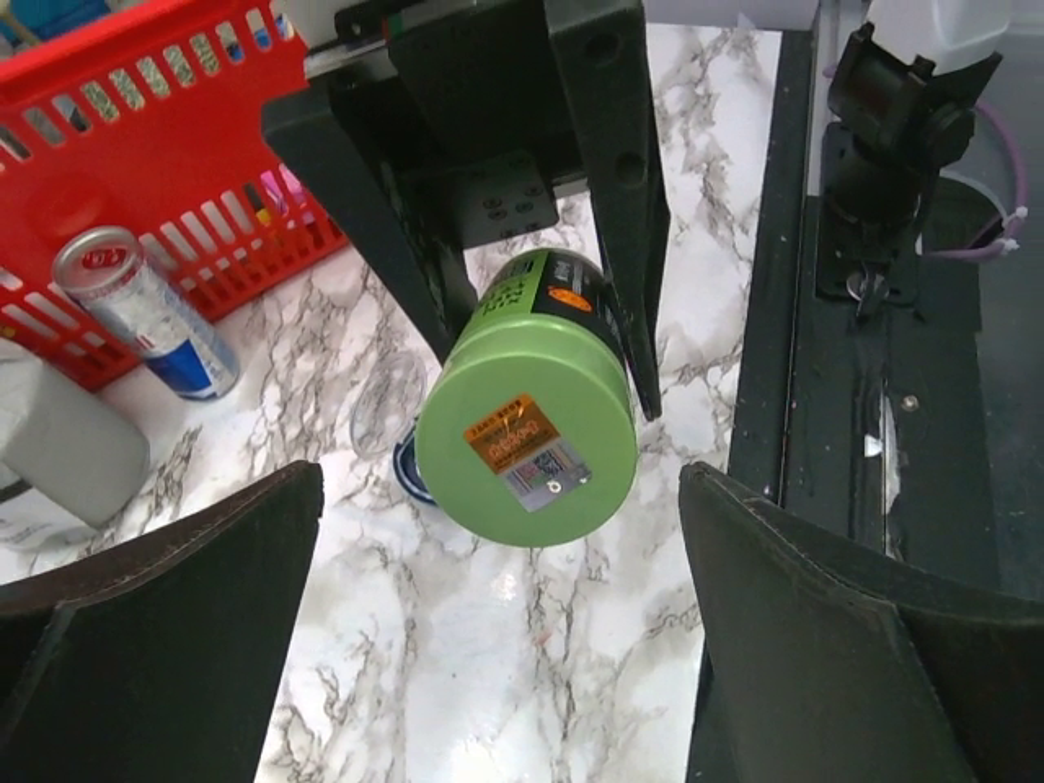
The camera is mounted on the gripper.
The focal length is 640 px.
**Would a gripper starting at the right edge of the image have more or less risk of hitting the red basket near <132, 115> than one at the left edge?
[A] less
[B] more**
A

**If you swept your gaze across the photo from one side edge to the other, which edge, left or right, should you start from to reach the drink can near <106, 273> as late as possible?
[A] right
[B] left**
A

